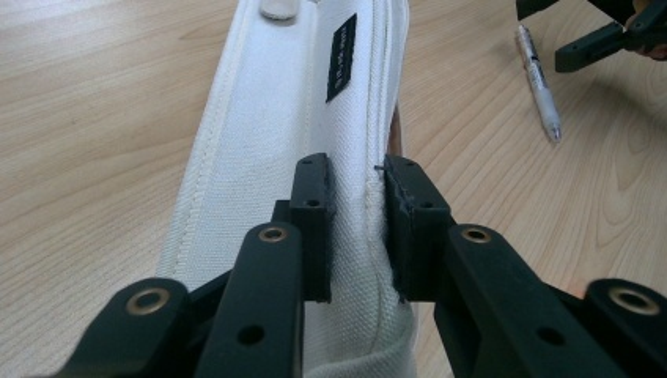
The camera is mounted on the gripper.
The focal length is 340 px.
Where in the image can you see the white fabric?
(283, 118)
